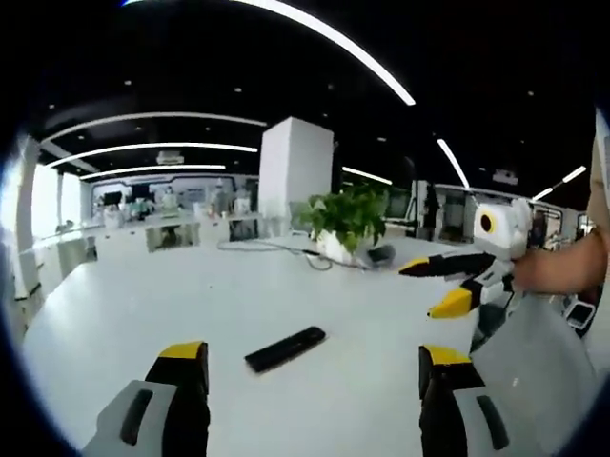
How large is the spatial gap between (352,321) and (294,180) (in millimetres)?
3188

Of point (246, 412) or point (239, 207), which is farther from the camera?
point (239, 207)

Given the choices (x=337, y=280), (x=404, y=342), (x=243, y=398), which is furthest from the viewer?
(x=337, y=280)

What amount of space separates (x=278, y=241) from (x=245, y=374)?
0.999 m

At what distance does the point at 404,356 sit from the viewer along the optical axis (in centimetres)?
28.2

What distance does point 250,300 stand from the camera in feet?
1.528

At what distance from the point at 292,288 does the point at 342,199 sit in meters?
0.420

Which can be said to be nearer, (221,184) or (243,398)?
(243,398)

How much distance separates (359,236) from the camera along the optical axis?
0.744 metres

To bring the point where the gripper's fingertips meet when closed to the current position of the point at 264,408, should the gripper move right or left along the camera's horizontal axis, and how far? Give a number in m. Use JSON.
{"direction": "left", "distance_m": 0.061}

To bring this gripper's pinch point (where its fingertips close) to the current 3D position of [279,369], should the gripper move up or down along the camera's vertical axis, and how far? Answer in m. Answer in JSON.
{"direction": "down", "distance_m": 0.134}

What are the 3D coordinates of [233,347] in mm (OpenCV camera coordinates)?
(-141, 173, 292)

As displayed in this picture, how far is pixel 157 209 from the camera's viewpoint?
3230 mm

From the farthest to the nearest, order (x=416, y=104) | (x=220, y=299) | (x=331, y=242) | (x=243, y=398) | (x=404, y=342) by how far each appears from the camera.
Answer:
(x=416, y=104)
(x=331, y=242)
(x=220, y=299)
(x=404, y=342)
(x=243, y=398)

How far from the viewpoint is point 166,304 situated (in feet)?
1.243

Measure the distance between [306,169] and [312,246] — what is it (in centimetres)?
262.8

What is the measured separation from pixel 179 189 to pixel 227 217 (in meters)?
2.164

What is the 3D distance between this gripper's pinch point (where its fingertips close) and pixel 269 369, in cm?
19.8

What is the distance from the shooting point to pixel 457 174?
3.826 metres

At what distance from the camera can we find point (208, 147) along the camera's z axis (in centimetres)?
391.3

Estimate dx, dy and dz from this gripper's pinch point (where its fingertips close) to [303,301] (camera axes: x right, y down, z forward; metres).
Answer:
(-0.028, 0.086, 0.358)

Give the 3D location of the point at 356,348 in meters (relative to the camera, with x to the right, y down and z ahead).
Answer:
(0.070, 0.178, 0.311)

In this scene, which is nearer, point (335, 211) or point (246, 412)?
point (246, 412)

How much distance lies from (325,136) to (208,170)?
2.856 metres

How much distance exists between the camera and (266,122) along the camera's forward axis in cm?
335.9

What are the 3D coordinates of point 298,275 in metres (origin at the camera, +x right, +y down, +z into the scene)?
(-0.056, 0.098, 0.653)

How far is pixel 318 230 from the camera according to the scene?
2.446 ft
